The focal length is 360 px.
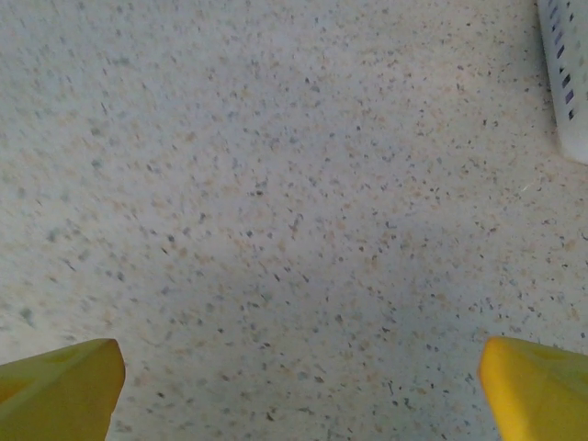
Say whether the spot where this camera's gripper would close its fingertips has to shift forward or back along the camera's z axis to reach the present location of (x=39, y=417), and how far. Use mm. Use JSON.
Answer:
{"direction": "back", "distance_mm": 27}

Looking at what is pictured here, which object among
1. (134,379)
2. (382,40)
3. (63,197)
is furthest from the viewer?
(382,40)

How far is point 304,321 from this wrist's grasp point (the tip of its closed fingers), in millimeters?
52

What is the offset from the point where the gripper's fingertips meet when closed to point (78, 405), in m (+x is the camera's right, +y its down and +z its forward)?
(-0.048, 0.005, -0.016)

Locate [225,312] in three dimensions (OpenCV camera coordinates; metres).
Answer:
(-0.028, 0.035, 0.142)

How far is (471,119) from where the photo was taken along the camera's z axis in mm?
194

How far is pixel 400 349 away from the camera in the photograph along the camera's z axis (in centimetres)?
14.4

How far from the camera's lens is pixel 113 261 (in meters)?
0.145

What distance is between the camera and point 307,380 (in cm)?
13.6

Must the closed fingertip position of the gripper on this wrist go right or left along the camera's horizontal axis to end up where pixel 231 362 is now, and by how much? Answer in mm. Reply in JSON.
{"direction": "left", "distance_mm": 26}

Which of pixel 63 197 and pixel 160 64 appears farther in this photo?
pixel 160 64

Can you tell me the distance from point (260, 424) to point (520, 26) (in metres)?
0.274

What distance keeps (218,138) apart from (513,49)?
0.191 metres

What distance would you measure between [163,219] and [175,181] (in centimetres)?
1.9

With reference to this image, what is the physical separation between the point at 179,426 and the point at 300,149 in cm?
12.6

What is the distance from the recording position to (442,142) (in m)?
0.186

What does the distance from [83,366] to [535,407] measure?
97mm

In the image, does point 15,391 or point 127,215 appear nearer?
point 15,391

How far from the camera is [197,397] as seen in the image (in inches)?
5.11

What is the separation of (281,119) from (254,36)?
0.194 feet

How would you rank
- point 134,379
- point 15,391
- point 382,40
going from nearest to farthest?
point 15,391, point 134,379, point 382,40

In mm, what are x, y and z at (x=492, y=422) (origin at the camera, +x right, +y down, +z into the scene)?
(76, 76, 137)

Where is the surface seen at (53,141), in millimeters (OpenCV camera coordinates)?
(-110, -37, 162)

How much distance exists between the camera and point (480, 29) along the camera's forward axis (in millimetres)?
224

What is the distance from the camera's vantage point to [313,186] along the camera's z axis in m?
0.168

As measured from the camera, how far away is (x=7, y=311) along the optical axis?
13.3 centimetres

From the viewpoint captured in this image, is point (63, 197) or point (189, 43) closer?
point (63, 197)
